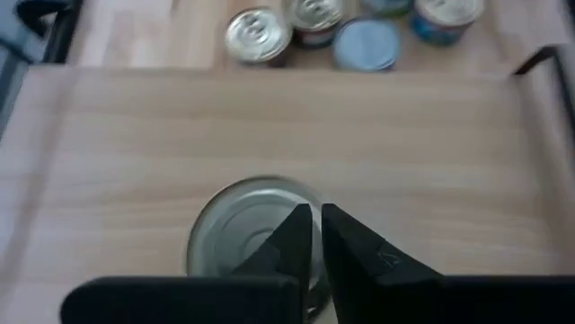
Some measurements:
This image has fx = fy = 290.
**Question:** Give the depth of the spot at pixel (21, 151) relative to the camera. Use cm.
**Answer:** The spot at pixel (21, 151) has a depth from the camera of 21.8 centimeters.

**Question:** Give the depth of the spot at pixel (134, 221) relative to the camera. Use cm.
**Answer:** The spot at pixel (134, 221) has a depth from the camera of 20.0 centimeters.

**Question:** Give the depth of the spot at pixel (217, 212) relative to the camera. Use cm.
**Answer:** The spot at pixel (217, 212) has a depth from the camera of 15.9 centimeters.

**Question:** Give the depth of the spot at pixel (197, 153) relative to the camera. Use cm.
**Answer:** The spot at pixel (197, 153) has a depth from the camera of 21.3 centimeters.

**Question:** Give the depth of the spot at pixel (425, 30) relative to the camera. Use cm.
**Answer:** The spot at pixel (425, 30) has a depth from the camera of 39.1 centimeters.

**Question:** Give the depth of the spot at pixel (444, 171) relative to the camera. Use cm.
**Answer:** The spot at pixel (444, 171) has a depth from the camera of 20.1 centimeters.

